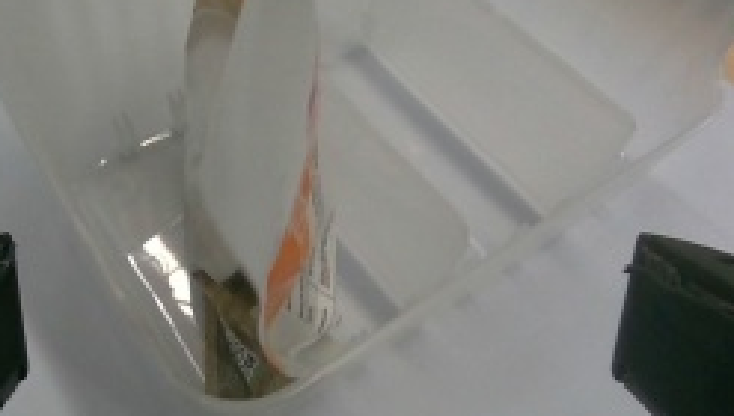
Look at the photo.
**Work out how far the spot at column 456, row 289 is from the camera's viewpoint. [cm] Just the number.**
20.1

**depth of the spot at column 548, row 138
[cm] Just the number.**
25.4

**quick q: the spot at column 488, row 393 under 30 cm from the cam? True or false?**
True.

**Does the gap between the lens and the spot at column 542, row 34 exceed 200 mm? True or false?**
True.

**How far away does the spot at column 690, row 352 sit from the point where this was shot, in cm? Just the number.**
8.4

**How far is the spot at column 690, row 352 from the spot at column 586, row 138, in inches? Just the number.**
6.6

